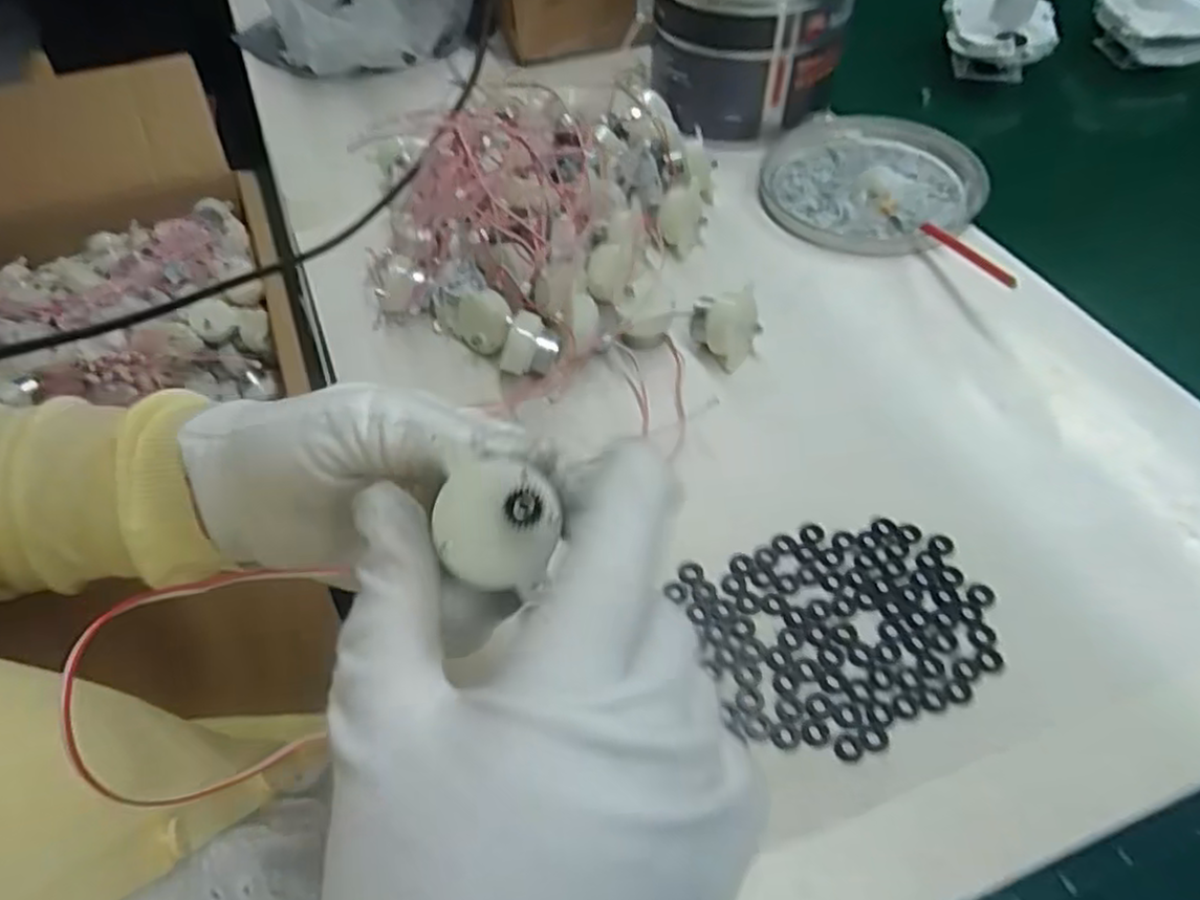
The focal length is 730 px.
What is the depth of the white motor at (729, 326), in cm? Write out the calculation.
Edge pixels: (725, 292), (725, 373)
Actual size ≈ 4.2 cm
Size in the image = 373 − 292 = 81 px
Distance from the camera = focal length × actual size / size in the image = 730 × 4.2 / 81 = 37.9 cm
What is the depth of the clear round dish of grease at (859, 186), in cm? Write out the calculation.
Edge pixels: (758, 178), (990, 191)
Actual size ≈ 14.8 cm
Size in the image = √((990 − 758)² + (191 − 178)²) = 232 px
Distance from the camera = focal length × actual size / size in the image = 730 × 14.8 / 232 = 46.6 cm
